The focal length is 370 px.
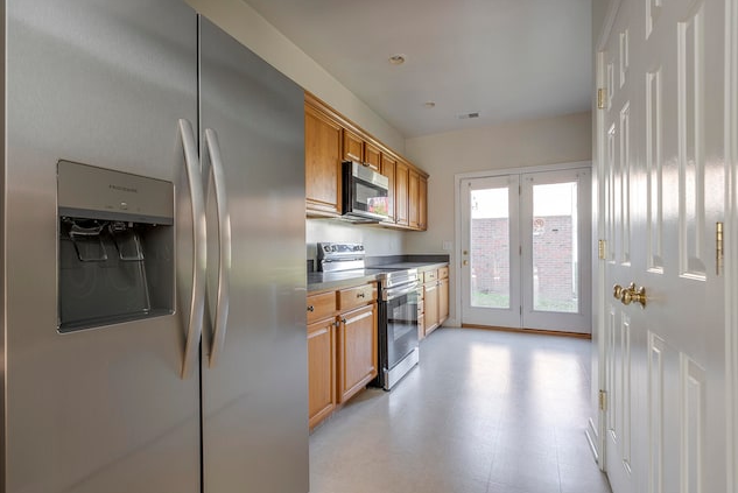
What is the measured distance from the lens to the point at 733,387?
0.62 meters

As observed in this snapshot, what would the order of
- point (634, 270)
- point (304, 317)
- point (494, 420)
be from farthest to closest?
point (494, 420), point (304, 317), point (634, 270)

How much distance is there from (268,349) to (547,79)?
3582 millimetres

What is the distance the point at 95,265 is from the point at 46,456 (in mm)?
406

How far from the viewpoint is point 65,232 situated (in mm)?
831

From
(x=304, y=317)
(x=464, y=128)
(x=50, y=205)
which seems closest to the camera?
(x=50, y=205)

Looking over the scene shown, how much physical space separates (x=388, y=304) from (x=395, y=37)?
6.74 ft

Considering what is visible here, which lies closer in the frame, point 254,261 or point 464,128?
point 254,261

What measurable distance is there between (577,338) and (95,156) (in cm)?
484

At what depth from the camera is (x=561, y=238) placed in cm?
446

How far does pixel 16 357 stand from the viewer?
69 centimetres

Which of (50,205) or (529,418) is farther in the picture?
(529,418)

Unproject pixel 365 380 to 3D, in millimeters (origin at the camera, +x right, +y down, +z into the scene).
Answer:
(-25, 967, 2637)

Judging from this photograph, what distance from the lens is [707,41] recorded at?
27.9 inches

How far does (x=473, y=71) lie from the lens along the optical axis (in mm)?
3319

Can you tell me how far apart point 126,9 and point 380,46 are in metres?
2.36

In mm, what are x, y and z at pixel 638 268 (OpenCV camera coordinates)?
(892, 73, 1210)

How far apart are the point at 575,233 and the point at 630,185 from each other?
3.46m

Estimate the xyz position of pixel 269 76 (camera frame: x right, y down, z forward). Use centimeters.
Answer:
(-37, -64, 137)

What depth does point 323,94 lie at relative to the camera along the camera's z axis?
10.7ft

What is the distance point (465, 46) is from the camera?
2.90 metres

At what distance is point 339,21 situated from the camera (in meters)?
2.58

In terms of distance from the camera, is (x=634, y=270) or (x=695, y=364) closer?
(x=695, y=364)
